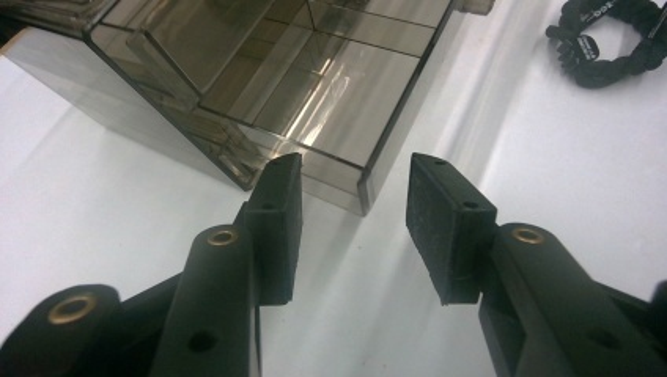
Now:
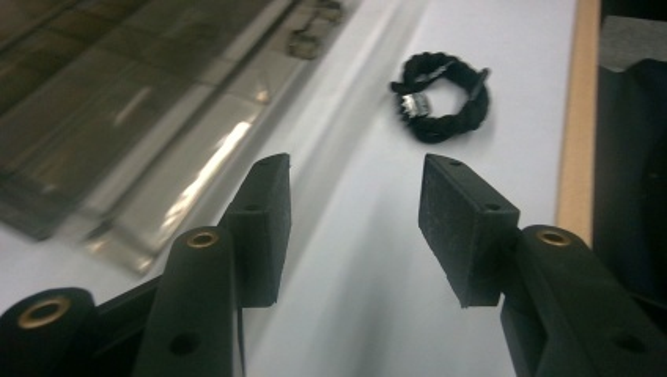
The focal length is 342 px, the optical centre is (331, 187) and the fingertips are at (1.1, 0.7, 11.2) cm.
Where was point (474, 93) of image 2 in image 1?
[654, 28]
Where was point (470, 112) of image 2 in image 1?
[651, 50]
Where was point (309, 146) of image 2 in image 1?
[464, 99]
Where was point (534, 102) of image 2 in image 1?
out of view
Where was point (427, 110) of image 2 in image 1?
[594, 53]
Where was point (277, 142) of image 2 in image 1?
[434, 97]
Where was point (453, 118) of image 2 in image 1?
[627, 59]
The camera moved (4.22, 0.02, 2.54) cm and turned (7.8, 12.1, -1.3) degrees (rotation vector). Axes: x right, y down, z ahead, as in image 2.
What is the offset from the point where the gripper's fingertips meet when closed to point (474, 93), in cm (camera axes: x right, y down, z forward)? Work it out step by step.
Match in image 1: (654, 28)
Lens distortion: small
Corrected for the turn = (654, 28) rotated by (-7.8, -12.1, 1.3) degrees = (531, 105)
Disparity in x = 531 − 474 = 57 px
Pixels from centre = 531 − 331 = 200 px
Depth = (focal length × move right − pixels from centre × move ahead) / disparity = (342 × 4.22 − 200 × 2.54) / 57 = (1443.24 − 508) / 57 = 935.24 / 57 = 16.4 cm
Right of the camera = (x − centre x) × depth / focal length = (474 − 331) × 16.4 / 342 = 6.9 cm
Down from the camera = (y − centre y) × depth / focal length = (93 − 187) × 16.4 / 342 = -4.5 cm
Offset = (right, down, depth) − fingertips = (6.9, -4.5, 16.4) − (1.1, 0.7, 11.2) = (5.8, -5.2, 5.2) cm
Is that point where the fingertips would close? no
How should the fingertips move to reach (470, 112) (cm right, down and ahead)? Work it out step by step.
Match in image 1: (651, 50)
Lens distortion: small
Corrected for the turn = (651, 50) rotated by (-7.8, -12.1, 1.3) degrees = (530, 122)
Disparity in x = 530 − 470 = 60 px
Pixels from centre = 530 − 331 = 199 px
Depth = (focal length × move right − pixels from centre × move ahead) / disparity = (342 × 4.22 − 199 × 2.54) / 60 = (1443.24 − 505.46) / 60 = 937.78 / 60 = 15.6 cm
Right of the camera = (x − centre x) × depth / focal length = (470 − 331) × 15.6 / 342 = 6.3 cm
Down from the camera = (y − centre y) × depth / focal length = (112 − 187) × 15.6 / 342 = -3.4 cm
Offset = (right, down, depth) − fingertips = (6.3, -3.4, 15.6) − (1.1, 0.7, 11.2) = (5.2, -4.1, 4.4) cm
Is that point where the fingertips would close? no
